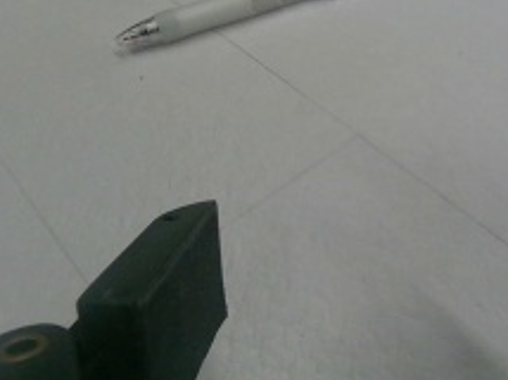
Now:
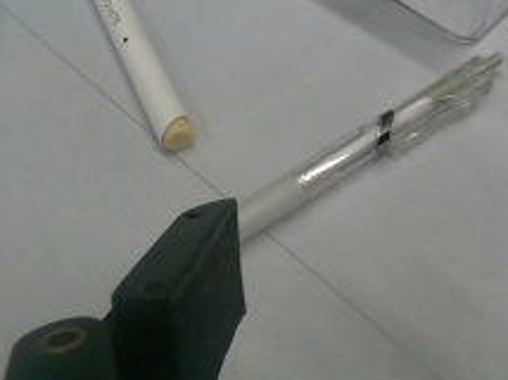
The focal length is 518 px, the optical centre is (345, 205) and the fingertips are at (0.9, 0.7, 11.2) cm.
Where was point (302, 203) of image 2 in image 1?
[251, 15]
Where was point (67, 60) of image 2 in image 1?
out of view
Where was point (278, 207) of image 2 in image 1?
[229, 14]
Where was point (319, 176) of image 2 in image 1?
out of view
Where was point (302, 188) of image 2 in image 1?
[251, 2]
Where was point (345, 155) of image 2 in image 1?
out of view
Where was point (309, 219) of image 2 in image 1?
[254, 28]
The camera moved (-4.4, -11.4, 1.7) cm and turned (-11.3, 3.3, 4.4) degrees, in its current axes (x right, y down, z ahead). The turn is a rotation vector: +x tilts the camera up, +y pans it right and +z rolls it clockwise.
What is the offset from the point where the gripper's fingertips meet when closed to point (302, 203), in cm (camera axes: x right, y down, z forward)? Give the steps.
Same point in image 1: (251, 15)
Lens distortion: small
Without the rotation = (251, 15) rotated by (11.3, -3.3, -4.4) degrees = (188, -105)
Shift in y = -105 - 203 = -308 px
Pixels from centre = -105 - 205 = -310 px
Depth = (focal length * move down - pixels from centre * move ahead) / shift = (518 * (-11.4) - (-310) * 1.7) / (-308) = (-5905.2 - (-527)) / (-308) = -5378.2 / (-308) = 17.5 cm
Right of the camera = (x - centre x) * depth / focal length = (302 - 345) * 17.5 / 518 = -1.5 cm
Down from the camera = (y - centre y) * depth / focal length = (203 - 205) * 17.5 / 518 = -0.1 cm
From the fingertips = (right, down, depth) - fingertips = (-1.5, -0.1, 17.5) - (0.9, 0.7, 11.2) = (-2.4, -0.8, 6.3) cm
Between the fingers? no
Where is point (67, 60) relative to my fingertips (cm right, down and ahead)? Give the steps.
Same point in image 1: out of view, so can't triangulate
Estimated depth ~ 20.4 cm
Right of the camera = (x - centre x) * depth / focal length = (67 - 345) * 20.4 / 518 = -10.9 cm
Down from the camera = (y - centre y) * depth / focal length = (60 - 205) * 20.4 / 518 = -5.7 cm
From the fingertips = (right, down, depth) - fingertips = (-10.9, -5.7, 20.4) - (0.9, 0.7, 11.2) = (-11.8, -6.4, 9.2) cm
Between the fingers? no
